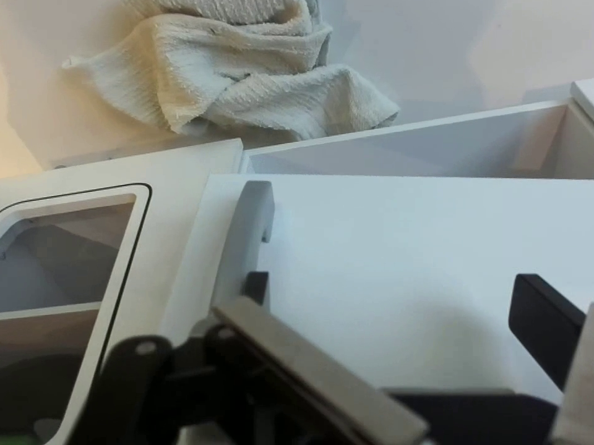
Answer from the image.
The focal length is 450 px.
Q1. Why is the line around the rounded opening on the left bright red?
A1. It's not red; it's black.

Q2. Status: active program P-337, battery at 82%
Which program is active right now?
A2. P-337

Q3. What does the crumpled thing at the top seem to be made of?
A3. Woven fabric, like towelling

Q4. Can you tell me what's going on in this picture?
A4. A dark gripper reaches over a white drawer-like unit that is open at the back, with a crumpled pale cloth lying behind it and a panel with a rounded opening on the left.

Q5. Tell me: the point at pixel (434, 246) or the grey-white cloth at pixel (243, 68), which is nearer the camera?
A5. the point at pixel (434, 246)

